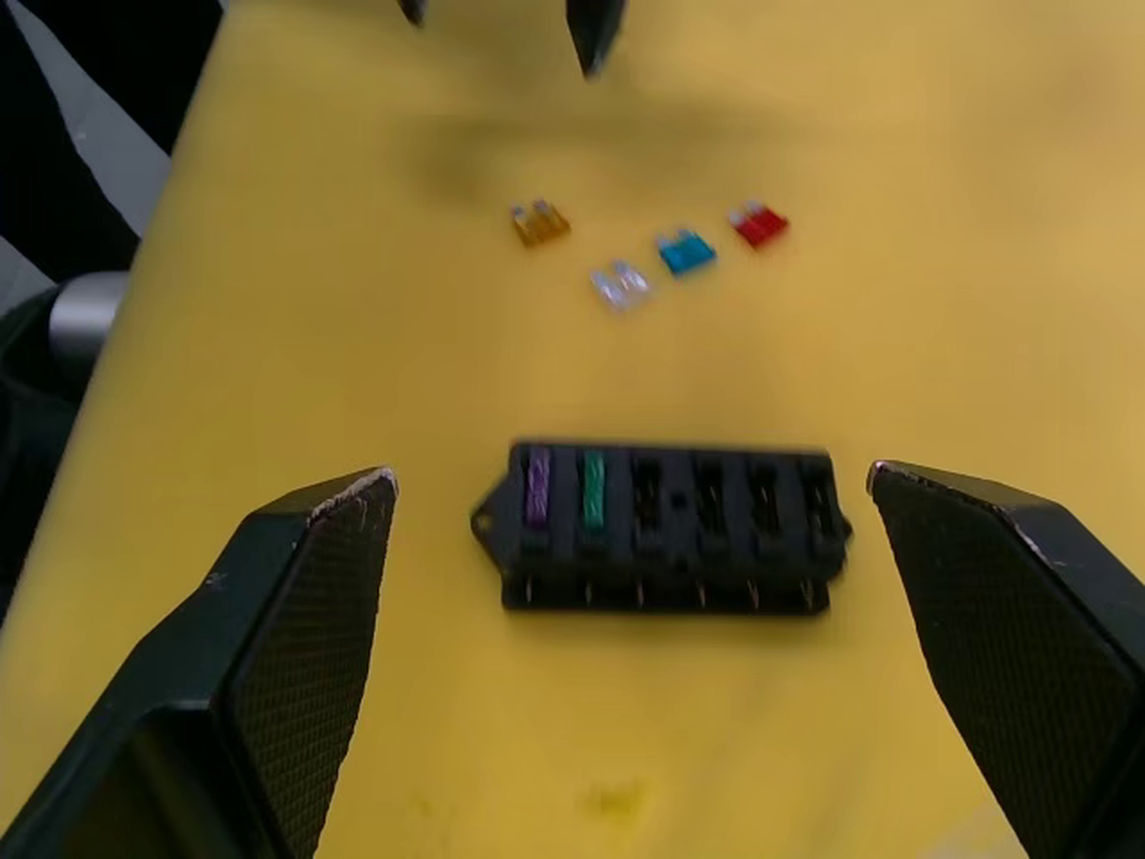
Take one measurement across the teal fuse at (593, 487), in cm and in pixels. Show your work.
True span ≈ 2.1 cm
Endpoints: (593, 451), (593, 528)
Span in the image = 528 - 451 = 77 px
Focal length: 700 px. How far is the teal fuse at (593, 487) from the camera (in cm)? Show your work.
Distance from the camera = focal length * true span / span in the image = 700 * 2.1 / 77 = 19.1 cm
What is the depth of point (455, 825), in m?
0.17
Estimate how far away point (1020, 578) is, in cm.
7.0
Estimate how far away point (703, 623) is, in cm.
19.8
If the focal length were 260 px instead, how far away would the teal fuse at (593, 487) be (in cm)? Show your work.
Distance from the camera = focal length * true span / span in the image = 260 * 2.1 / 77 = 7.1 cm
